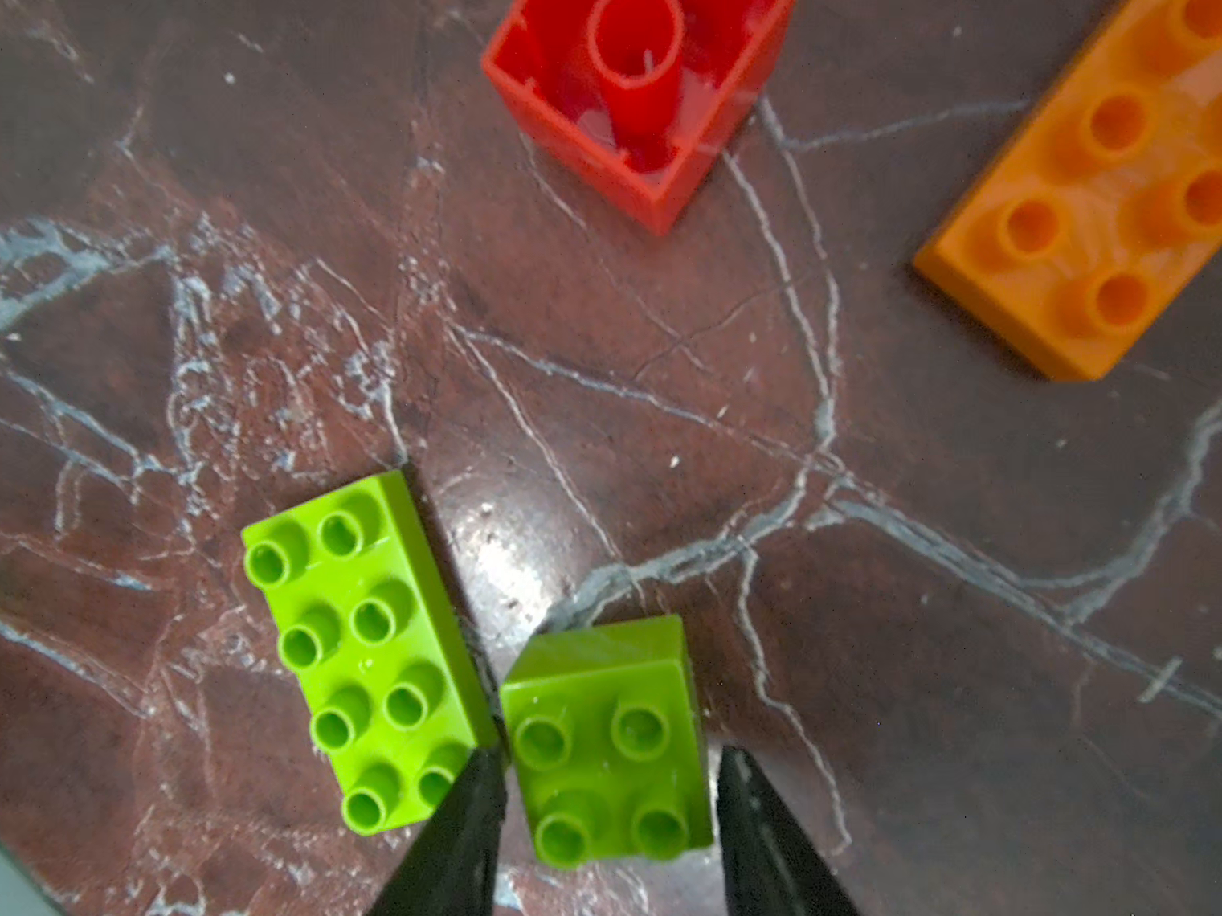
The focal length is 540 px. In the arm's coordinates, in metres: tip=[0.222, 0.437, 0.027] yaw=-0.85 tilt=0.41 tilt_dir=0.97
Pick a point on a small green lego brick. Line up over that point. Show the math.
Small green lego brick: at (338, 559)
Spot straight below the gripper: (609, 774)
Offset right in the image ≈ -0.050 m
Offset up in the image ≈ 0.034 m
Image right, in the arm's axes = (cos(yaw), sin(yaw)) = (cos(-0.85), sin(-0.85)) = (0.660, -0.751)
Image up, in the arm's axes = (-sin(yaw), cos(yaw)) = (0.751, 0.660)
Move = offset right * image right + offset up * image up = -0.050 * (0.660, -0.751) + 0.034 * (0.751, 0.660) = (-0.007, 0.060) m
Target = tip + move = (0.222, 0.437) + (-0.007, 0.060) = (0.215, 0.497) m
Distance to move = sqrt((-0.007)^2 + 0.060^2) = 0.060 m
Lined up before moving (within 0.02 m)? 0.060 >= 0.02, so no
